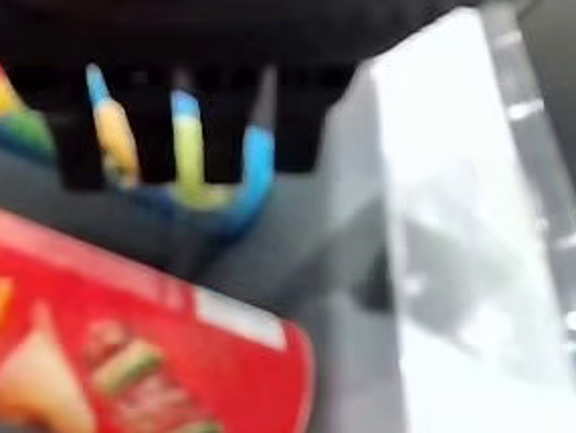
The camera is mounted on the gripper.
From where this photo was taken, how far away is the spot at pixel (164, 324)?
=> That's 19.4 cm.
Depth estimate for the spot at pixel (217, 312), please.
=> 20.5 cm or so.
Could you check which is nearer to the camera, the spot at pixel (350, 377) or the spot at pixel (288, 75)?
=> The spot at pixel (288, 75) is nearer.
Report the depth value at the spot at pixel (233, 379).
=> Around 19.6 cm.
What depth would a depth sensor at the camera report for the spot at pixel (259, 387)?
=> Maybe 19.9 cm.
The spot at pixel (318, 302) — depth?
=> Roughly 23.0 cm from the viewpoint.
Could you work out the distance between the spot at pixel (217, 312) and the spot at pixel (318, 302)?
=> It comes to 4.3 cm.
